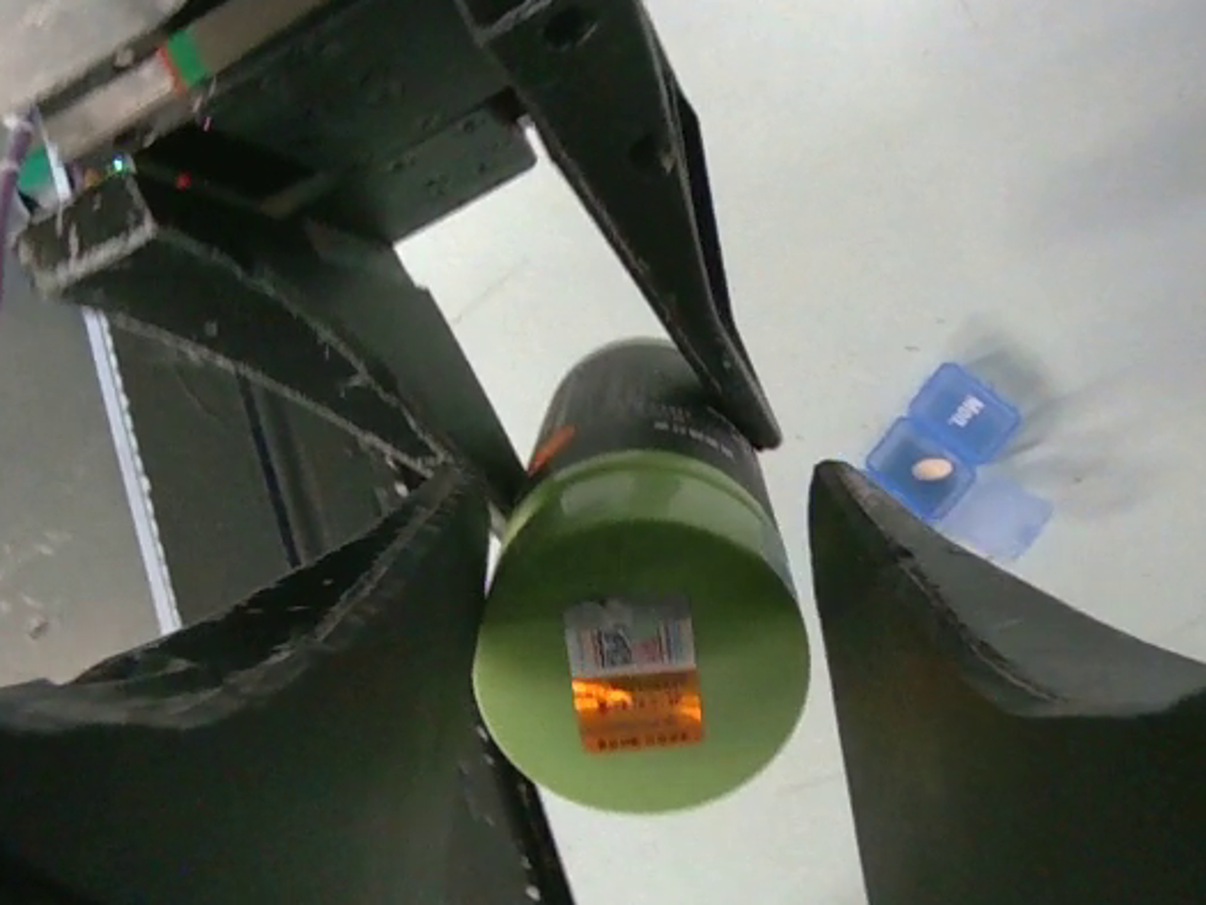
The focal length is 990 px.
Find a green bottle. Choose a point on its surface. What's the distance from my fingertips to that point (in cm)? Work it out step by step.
Where the fingertips would meet: at (650, 478), depth ≈ 14.9 cm
Green bottle: at (642, 641), depth ≈ 14.0 cm
Ahead = object depth - fingertip depth = 14.0 - 14.9 = -0.9 cm
Right of the fingertips ≈ -0.1 cm
Down from the fingertips ≈ 2.2 cm
Total distance = √(ahead² + right² + down²) = √((-0.9)² + (-0.1)² + 2.2²) = 2.4 cm
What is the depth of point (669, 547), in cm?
13.7
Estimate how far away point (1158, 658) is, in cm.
7.6
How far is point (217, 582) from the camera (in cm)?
44.6
